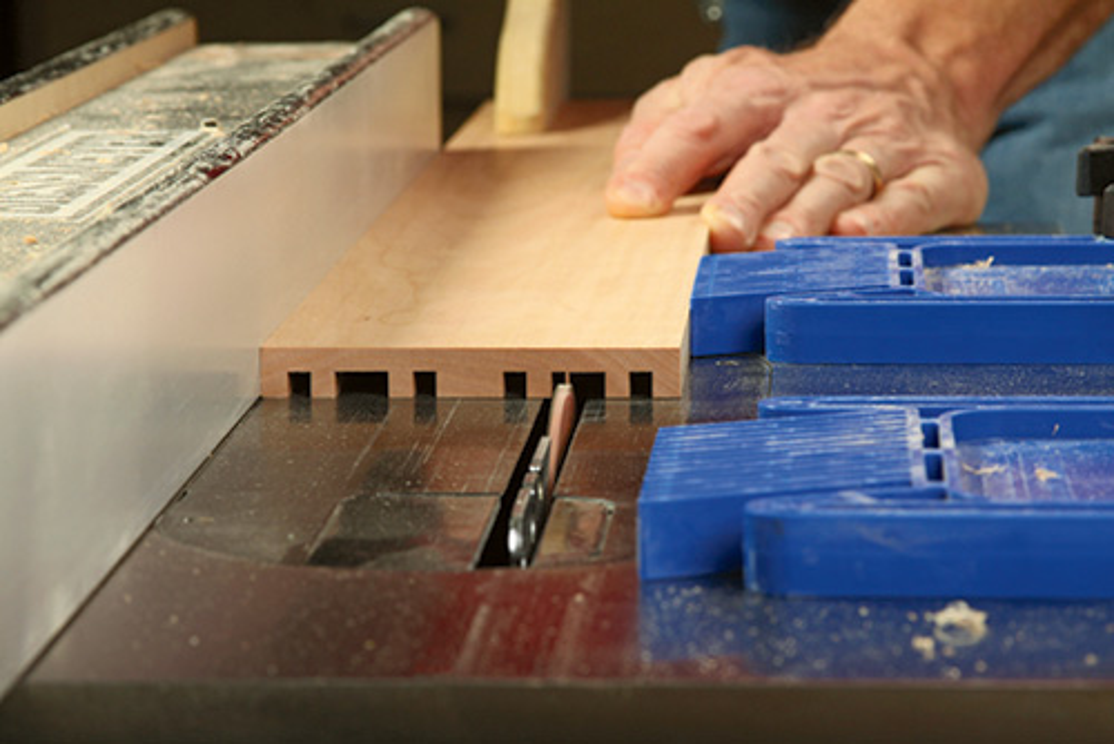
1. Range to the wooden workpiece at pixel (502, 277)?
28.4 inches.
